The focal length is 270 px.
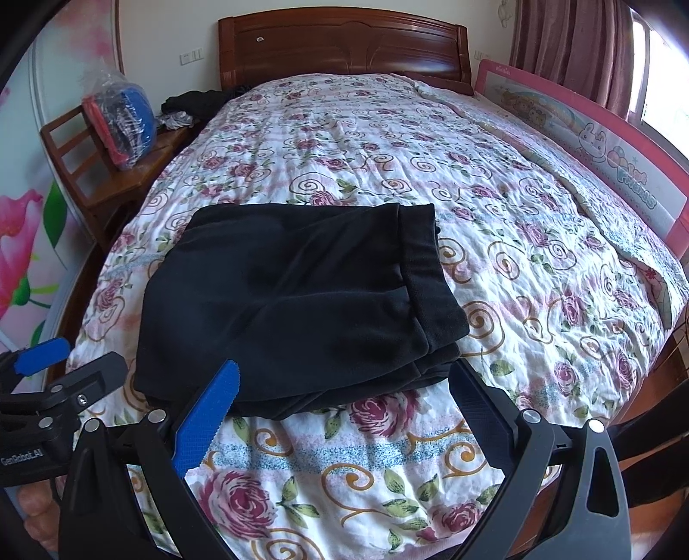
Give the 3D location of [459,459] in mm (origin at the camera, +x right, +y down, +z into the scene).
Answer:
(96, 143, 173)

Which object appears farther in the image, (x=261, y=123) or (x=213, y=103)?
(x=213, y=103)

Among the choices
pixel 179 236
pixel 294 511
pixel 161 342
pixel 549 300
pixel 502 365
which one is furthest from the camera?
pixel 179 236

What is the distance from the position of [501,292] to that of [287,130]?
0.686m

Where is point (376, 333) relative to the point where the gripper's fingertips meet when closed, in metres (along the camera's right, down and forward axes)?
(0.021, -0.004, 0.059)

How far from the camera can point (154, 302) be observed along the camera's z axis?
0.200 meters

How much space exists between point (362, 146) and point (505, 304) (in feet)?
1.528

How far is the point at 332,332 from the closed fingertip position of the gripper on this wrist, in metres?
0.068

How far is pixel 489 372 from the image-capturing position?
22.0 centimetres

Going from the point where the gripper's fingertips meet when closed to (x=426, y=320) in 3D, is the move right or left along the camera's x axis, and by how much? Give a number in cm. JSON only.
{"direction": "right", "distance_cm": 5.7}

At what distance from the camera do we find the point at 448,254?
0.318m

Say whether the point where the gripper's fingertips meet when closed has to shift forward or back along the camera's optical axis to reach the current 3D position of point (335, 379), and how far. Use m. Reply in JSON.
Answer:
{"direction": "forward", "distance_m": 0.045}

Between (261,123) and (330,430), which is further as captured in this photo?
(261,123)

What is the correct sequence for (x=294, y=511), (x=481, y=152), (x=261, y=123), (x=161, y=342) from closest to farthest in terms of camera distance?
(x=294, y=511)
(x=161, y=342)
(x=481, y=152)
(x=261, y=123)

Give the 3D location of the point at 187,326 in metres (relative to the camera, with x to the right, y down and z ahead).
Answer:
(-0.134, 0.033, 0.196)

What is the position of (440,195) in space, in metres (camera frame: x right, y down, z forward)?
(0.167, -0.162, 0.428)

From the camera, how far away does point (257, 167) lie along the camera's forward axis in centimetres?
49.6

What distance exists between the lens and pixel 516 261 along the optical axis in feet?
1.056

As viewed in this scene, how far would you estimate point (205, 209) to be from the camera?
0.289 meters

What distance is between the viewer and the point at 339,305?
20.8cm

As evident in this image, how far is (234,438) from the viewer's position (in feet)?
0.593

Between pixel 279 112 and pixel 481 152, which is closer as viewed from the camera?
pixel 481 152

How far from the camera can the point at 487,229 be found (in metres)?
0.361

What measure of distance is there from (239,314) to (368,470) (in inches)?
6.59

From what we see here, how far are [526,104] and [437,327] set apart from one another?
1.804 m

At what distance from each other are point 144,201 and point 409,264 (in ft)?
2.031

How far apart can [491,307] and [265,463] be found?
0.273 meters
